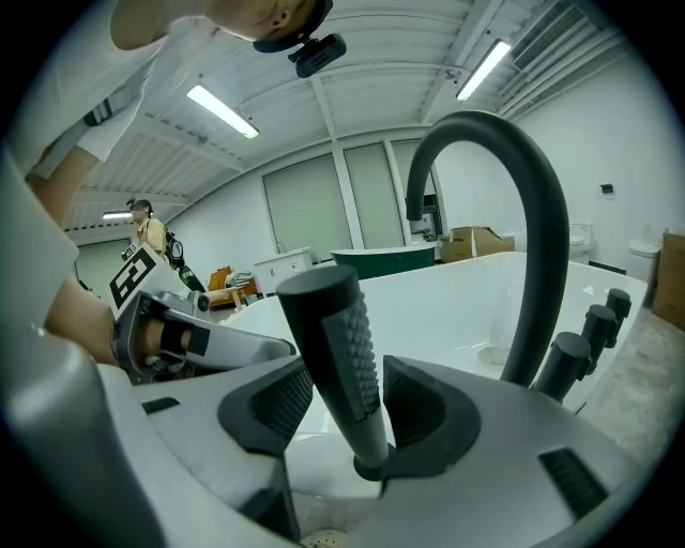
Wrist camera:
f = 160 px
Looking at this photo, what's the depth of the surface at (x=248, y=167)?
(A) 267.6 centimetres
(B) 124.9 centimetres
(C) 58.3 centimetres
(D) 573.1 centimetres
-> A
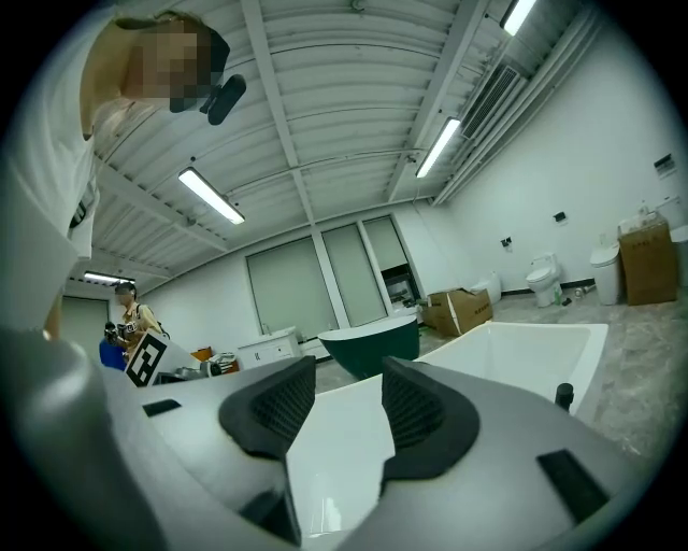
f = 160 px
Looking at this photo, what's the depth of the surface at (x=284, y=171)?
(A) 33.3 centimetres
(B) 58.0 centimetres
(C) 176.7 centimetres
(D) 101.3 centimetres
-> C
